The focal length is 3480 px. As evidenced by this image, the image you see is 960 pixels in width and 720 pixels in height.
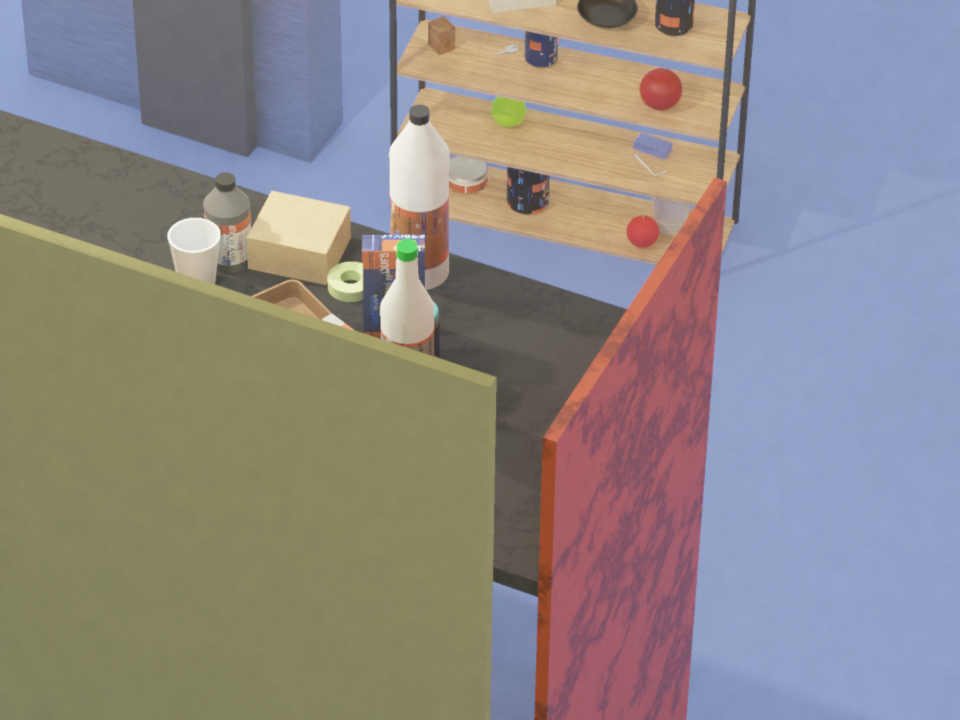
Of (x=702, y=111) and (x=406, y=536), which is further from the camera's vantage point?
(x=702, y=111)

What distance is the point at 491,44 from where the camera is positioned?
6600 millimetres

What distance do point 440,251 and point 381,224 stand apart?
1528mm

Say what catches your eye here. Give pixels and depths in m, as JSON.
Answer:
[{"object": "bottle", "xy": [422, 191], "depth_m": 5.118}]

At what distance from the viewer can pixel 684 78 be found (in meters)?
6.530

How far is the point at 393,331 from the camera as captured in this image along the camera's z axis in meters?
4.932

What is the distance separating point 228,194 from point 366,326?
29.0 cm

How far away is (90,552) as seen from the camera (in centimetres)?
482.6

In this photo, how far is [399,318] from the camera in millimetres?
4915

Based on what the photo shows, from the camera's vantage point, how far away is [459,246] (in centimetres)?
668.8

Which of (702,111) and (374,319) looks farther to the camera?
(702,111)

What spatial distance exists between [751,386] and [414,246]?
166.6 cm

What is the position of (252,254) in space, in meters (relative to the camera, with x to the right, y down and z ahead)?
(-0.344, -0.159, 5.258)

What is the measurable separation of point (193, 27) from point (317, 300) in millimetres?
1658

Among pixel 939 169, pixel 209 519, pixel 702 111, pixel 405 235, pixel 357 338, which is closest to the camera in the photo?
pixel 357 338

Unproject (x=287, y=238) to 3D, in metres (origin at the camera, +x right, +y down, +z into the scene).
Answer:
(-0.290, -0.183, 5.237)

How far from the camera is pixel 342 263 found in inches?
207.24

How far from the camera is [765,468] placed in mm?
6252
